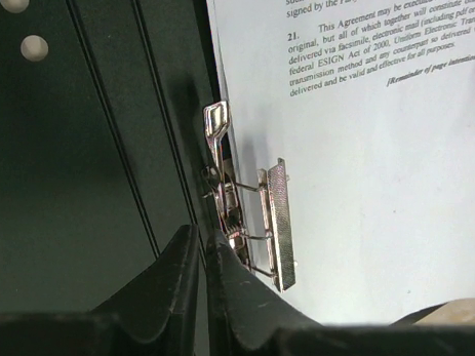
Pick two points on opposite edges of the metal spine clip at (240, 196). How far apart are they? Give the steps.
Physical size ≈ 3.0 cm
Edge pixels: (214, 199), (287, 192)
Size in the image = √((287 − 214)² + (199 − 192)²) = 73 px
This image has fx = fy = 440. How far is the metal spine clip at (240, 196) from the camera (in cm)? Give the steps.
Depth = focal length × physical size ÷ size in the image = 440 × 3.0 ÷ 73 = 18.1 cm
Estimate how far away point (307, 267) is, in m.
0.234
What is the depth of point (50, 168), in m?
0.155
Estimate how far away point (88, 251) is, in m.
0.177
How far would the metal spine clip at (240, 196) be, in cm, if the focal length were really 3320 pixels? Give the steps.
Depth = focal length × physical size ÷ size in the image = 3320 × 3.0 ÷ 73 = 136.4 cm
